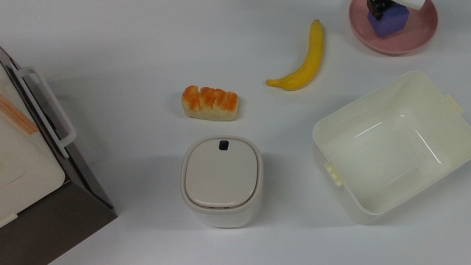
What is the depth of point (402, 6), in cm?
94.4
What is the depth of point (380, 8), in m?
0.903
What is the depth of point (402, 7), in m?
0.944
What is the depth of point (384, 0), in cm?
88.7
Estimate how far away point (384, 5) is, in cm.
88.8
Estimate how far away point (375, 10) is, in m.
0.883
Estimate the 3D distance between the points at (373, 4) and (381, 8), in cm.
5.8
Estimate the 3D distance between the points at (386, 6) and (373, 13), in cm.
3.0
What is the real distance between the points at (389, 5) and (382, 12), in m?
0.031
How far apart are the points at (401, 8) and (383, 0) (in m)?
0.080
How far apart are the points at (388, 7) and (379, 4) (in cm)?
3.1
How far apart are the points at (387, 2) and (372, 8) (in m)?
0.045
